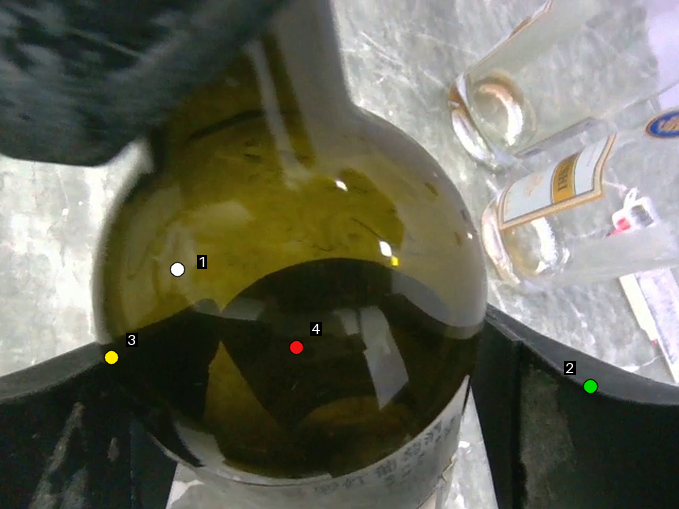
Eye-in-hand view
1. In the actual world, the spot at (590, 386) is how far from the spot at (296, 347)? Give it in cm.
It comes to 4.9 cm.
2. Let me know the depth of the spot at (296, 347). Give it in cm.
8.1 cm.
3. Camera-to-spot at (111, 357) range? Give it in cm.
It's roughly 9.2 cm from the lens.
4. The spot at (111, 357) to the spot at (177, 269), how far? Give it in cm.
Approximately 2.8 cm.
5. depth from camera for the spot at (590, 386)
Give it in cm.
Somewhere near 7.4 cm.
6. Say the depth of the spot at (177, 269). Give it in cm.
Roughly 8.0 cm.
